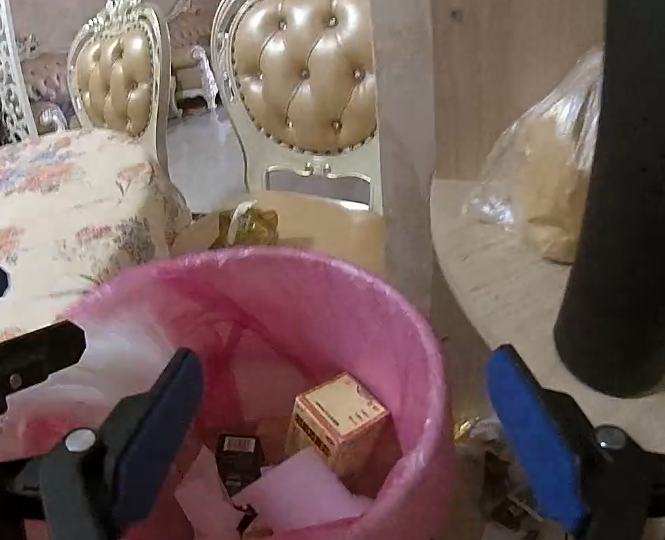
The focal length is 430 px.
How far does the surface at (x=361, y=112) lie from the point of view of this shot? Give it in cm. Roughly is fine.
86 cm

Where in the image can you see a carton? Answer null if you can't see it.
(x=340, y=420)

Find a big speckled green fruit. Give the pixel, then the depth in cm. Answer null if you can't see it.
null

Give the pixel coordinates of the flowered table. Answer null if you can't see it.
(x=21, y=209)

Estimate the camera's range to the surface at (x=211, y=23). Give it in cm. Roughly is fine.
453 cm

